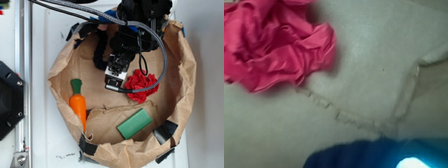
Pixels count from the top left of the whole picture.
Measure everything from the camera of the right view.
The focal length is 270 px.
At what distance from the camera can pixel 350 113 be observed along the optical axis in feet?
0.465

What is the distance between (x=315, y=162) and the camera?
0.127 m

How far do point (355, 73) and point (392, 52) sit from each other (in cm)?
2.1

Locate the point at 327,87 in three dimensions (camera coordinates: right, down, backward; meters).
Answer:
(-0.004, 0.002, -0.143)

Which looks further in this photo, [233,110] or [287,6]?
[233,110]

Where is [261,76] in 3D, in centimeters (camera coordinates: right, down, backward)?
(-3.5, -0.3, -12.5)

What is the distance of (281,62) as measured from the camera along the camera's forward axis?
0.118 metres

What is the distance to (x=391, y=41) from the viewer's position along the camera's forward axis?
5.60 inches

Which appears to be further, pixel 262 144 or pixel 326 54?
pixel 262 144

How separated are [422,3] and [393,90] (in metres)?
0.046

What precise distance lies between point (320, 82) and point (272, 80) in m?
0.029

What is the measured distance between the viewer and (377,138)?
5.49 inches

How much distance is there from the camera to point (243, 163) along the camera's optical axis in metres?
0.145

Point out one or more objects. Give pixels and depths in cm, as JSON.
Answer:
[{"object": "cloth", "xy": [264, 36], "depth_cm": 10.8}]

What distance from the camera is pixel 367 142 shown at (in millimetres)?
130

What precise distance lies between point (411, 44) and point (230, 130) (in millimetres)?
107

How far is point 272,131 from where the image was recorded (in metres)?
0.144
